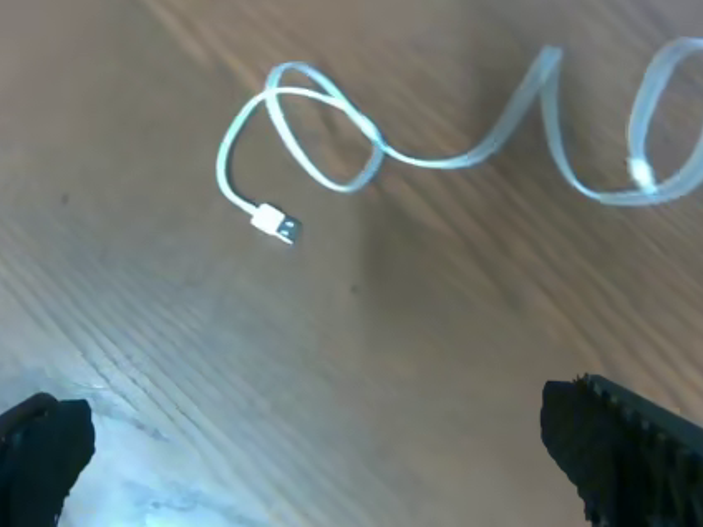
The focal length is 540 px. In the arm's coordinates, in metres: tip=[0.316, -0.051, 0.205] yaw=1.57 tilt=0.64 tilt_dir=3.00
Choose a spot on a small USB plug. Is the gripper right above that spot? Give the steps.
Small USB plug: at (272, 222)
Going straight down, the gripper lands at: (269, 355)
Gap right in the image ≈ 0.000 m
Gap up in the image ≈ 0.076 m
Image right, in the arm's axes = (cos(yaw), sin(yaw)) = (cos(1.57), sin(1.57)) = (0.001, 1.000)
Image up, in the arm's axes = (-sin(yaw), cos(yaw)) = (-1.000, 0.001)
Move = gap right × image right + gap up × image up = 0.000 × (0.001, 1.000) + 0.076 × (-1.000, 0.001) = (-0.076, 0.000) m
Target = tip + move = (0.316, -0.051) + (-0.076, 0.000) = (0.240, -0.051) m
Distance to move = √((-0.076)² + 0.000²) = 0.076 m
Lined up (within 0.02 m)? 0.076 ≥ 0.02, so no
